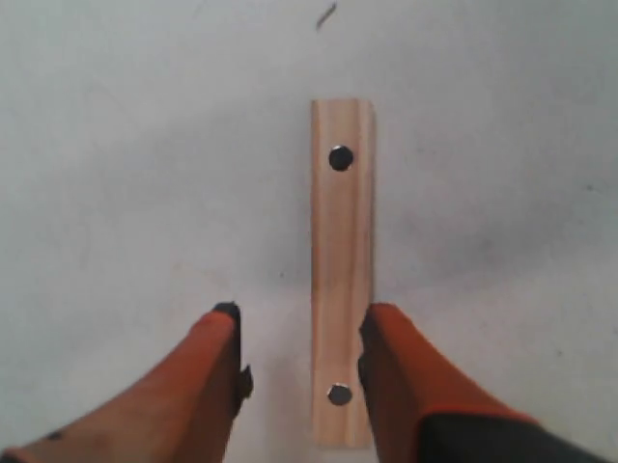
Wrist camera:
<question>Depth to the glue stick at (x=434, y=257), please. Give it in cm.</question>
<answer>I can't find the glue stick in this picture.</answer>
